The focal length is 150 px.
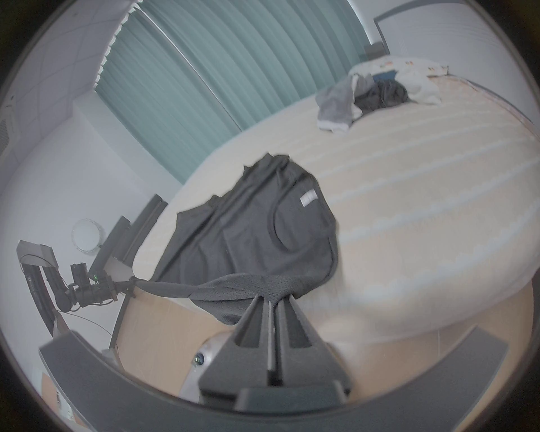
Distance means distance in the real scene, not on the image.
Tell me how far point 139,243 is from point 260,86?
2.521 meters

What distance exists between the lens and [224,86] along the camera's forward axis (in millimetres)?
1205

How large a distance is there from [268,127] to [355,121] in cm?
63.2

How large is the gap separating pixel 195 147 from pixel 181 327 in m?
2.140

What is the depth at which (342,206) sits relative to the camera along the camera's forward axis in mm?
215

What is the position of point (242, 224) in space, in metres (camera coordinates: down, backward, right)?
(0.019, -0.320, -0.061)

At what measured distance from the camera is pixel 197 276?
0.951ft

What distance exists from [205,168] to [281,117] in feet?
2.254

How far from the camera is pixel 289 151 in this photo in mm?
443

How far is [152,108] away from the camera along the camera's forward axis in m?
1.362

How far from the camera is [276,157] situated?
421mm

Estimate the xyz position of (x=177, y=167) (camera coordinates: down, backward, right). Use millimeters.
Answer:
(-832, -2190, -1604)

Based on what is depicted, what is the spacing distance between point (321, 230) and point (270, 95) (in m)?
1.647

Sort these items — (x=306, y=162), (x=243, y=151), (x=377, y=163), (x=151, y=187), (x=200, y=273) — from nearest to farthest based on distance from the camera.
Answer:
(x=377, y=163) → (x=200, y=273) → (x=306, y=162) → (x=243, y=151) → (x=151, y=187)

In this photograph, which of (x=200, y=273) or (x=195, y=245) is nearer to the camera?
(x=200, y=273)

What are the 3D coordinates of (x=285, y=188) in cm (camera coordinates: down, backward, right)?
(-6.0, -31.3, 3.3)

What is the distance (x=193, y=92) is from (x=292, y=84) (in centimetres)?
112.1

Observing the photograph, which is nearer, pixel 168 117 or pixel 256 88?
pixel 256 88

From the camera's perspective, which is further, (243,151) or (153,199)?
(153,199)

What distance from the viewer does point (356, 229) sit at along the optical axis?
0.593 ft

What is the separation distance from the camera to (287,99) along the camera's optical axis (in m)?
1.264

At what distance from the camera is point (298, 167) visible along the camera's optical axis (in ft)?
1.089

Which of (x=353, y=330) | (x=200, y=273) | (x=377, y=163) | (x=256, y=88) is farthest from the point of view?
(x=256, y=88)
